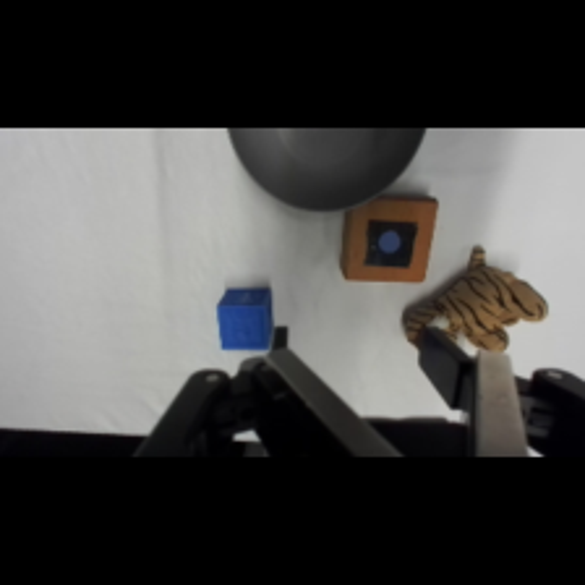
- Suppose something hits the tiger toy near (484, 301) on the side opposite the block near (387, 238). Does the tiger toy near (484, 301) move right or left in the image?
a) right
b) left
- b) left
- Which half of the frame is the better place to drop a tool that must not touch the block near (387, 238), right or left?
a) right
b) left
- b) left
